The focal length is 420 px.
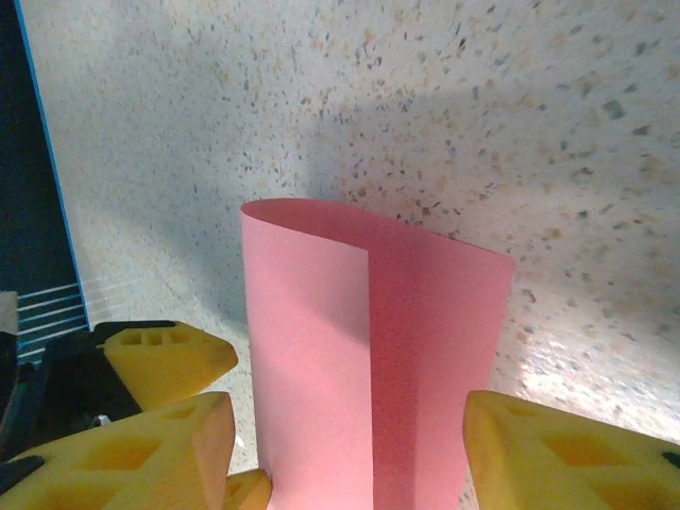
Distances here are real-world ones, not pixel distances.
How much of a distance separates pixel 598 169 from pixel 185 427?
0.353ft

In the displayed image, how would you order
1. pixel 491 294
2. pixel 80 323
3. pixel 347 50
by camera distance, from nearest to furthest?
1. pixel 491 294
2. pixel 347 50
3. pixel 80 323

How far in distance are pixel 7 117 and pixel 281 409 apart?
25.21 inches

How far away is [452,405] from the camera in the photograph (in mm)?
128

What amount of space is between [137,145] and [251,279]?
0.763 ft

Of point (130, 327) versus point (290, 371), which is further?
point (130, 327)

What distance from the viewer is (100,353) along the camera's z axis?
19.7 cm

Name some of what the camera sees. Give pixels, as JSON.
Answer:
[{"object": "sheet", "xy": [372, 351]}]

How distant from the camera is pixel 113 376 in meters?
0.20

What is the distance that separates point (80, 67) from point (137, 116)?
0.13 m

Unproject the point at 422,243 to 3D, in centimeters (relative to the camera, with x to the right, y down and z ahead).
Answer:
(2.3, -0.4, 11.9)

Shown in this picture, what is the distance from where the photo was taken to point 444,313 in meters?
0.12

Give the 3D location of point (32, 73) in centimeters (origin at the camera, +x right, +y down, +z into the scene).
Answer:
(-40.7, -24.4, 54.2)

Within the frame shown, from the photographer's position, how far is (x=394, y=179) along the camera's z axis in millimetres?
145

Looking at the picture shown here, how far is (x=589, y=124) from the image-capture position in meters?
0.10

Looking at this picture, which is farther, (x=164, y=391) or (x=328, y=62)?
(x=164, y=391)

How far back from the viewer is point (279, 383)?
13.6 centimetres

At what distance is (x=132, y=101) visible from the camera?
29.9 cm
